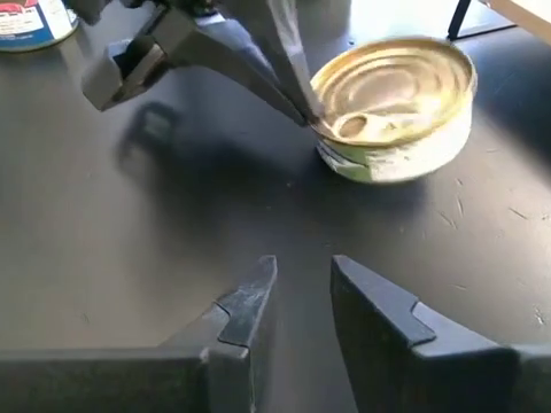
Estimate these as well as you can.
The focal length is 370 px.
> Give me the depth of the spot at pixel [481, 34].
The spot at pixel [481, 34] sits about 322 mm away.
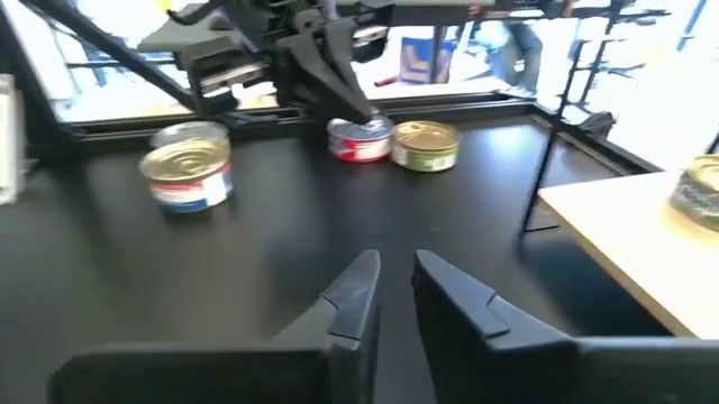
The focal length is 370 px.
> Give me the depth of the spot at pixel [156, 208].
The spot at pixel [156, 208] sits about 387 mm away.
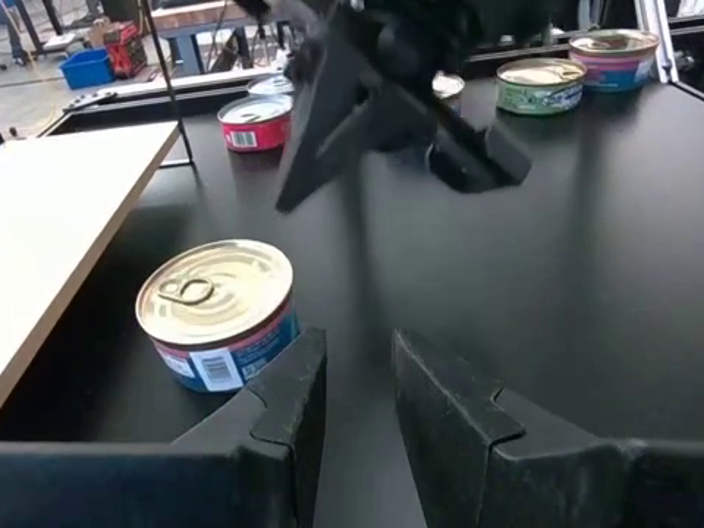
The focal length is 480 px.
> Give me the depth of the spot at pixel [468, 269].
The spot at pixel [468, 269] sits about 312 mm away.
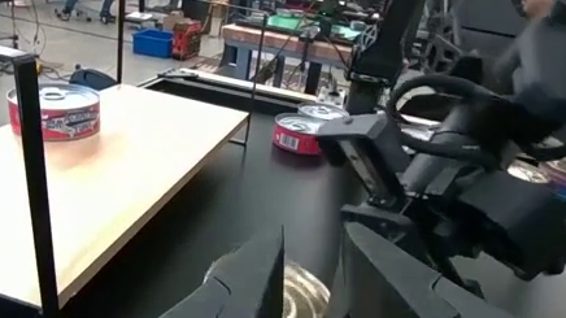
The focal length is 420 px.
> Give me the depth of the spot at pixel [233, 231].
The spot at pixel [233, 231] sits about 394 mm away.
